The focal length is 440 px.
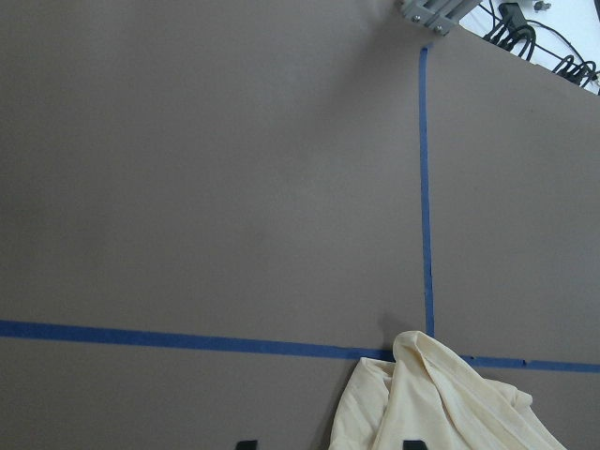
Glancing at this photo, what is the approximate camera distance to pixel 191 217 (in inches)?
13.11

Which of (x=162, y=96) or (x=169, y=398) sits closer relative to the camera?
(x=169, y=398)

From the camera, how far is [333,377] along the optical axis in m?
0.350

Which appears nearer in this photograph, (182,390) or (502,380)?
(182,390)

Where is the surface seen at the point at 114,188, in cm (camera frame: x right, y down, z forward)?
(-13.3, -2.8, 31.4)

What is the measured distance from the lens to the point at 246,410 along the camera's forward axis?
31.3cm

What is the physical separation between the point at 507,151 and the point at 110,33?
443mm

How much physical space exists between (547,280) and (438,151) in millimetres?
197

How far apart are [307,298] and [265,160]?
122mm

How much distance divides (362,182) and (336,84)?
10.1 centimetres

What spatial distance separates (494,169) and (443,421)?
0.286 meters

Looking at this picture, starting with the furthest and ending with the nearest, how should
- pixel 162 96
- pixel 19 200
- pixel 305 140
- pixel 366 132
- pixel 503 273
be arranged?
pixel 503 273
pixel 366 132
pixel 305 140
pixel 162 96
pixel 19 200

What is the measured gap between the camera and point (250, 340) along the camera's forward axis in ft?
1.068

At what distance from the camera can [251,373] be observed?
319 millimetres

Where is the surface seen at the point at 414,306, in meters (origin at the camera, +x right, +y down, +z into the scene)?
(0.106, 0.073, 0.404)

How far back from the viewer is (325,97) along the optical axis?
1.377 feet

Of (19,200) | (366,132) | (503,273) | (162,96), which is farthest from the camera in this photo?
(503,273)

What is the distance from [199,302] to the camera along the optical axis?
319 millimetres

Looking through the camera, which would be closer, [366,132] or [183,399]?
[183,399]

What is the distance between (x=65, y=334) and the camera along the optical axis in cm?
27.9

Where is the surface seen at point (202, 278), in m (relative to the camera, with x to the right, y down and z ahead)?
(-0.073, 0.038, 0.324)

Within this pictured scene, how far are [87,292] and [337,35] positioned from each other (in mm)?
338

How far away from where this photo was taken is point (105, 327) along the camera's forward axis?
0.951ft
